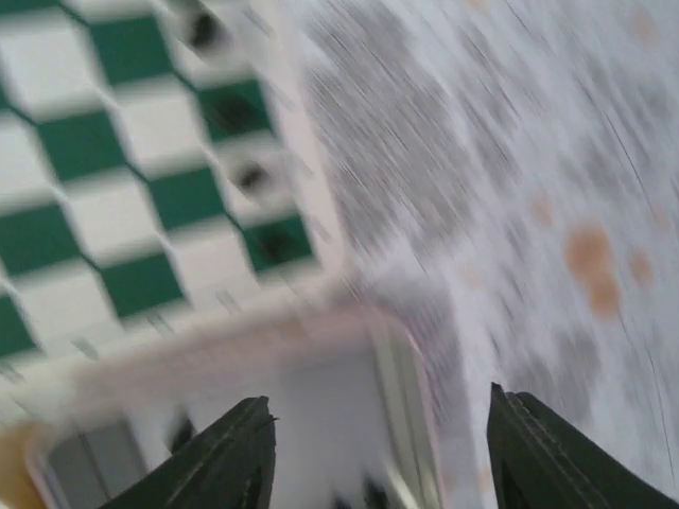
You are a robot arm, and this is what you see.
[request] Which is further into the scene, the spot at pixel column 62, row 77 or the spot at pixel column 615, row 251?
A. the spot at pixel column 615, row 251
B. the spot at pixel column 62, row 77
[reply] A
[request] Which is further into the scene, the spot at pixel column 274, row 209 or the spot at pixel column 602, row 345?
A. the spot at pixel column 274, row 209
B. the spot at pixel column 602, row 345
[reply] B
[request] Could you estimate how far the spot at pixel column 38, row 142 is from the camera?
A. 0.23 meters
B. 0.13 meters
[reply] A
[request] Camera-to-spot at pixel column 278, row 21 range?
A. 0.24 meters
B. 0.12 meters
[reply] A
